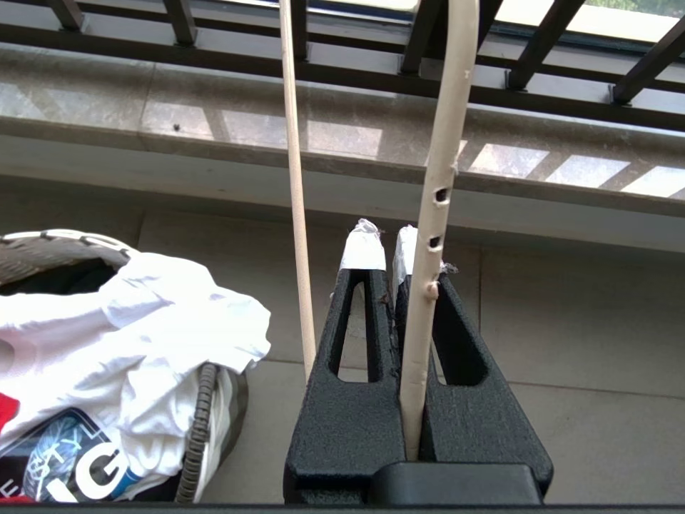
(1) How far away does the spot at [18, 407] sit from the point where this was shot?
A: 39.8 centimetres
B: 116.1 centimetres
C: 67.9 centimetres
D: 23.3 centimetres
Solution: A: 39.8 centimetres
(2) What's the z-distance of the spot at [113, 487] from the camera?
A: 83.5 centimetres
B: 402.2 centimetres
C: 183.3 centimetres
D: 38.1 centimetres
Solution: D: 38.1 centimetres
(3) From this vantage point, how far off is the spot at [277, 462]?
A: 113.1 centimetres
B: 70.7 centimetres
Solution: B: 70.7 centimetres
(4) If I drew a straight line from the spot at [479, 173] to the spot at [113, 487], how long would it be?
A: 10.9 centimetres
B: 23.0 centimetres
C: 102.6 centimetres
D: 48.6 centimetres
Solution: D: 48.6 centimetres
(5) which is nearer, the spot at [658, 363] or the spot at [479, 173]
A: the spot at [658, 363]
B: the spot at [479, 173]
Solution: B: the spot at [479, 173]
